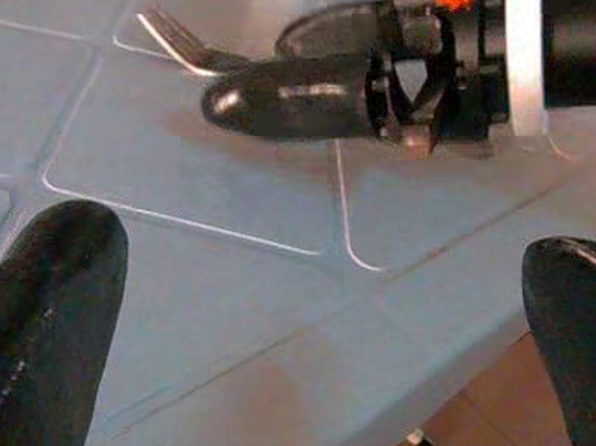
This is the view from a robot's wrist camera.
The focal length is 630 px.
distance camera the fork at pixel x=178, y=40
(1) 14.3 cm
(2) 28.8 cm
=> (2) 28.8 cm
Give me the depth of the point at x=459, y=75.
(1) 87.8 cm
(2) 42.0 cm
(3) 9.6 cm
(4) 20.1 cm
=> (4) 20.1 cm
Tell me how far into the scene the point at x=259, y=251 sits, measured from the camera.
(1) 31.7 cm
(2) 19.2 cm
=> (2) 19.2 cm
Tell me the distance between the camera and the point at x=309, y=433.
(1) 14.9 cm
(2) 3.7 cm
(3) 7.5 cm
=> (1) 14.9 cm
